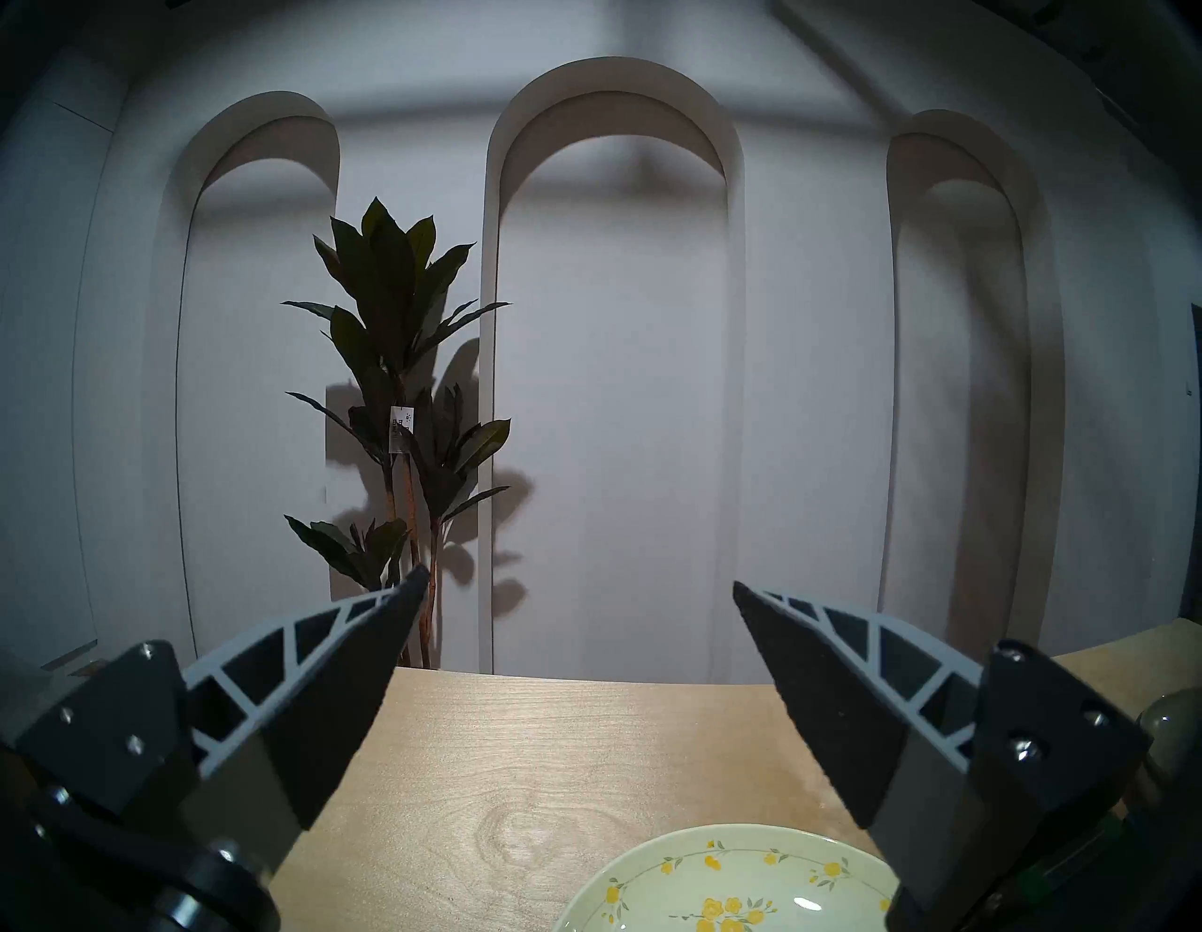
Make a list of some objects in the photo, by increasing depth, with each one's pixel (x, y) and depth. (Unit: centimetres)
1. green floral plate: [729, 878]; 19.9 cm
2. green potted plant: [397, 293]; 106.9 cm

